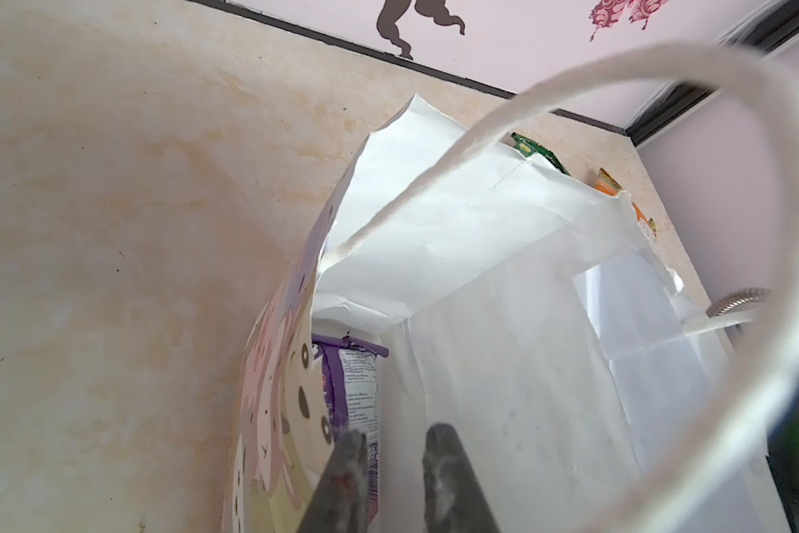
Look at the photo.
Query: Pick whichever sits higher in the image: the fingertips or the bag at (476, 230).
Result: the bag at (476, 230)
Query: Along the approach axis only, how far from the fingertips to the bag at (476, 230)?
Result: 14.6 cm
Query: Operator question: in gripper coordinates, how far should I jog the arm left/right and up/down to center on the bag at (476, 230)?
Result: right 4.5 cm, down 3.4 cm
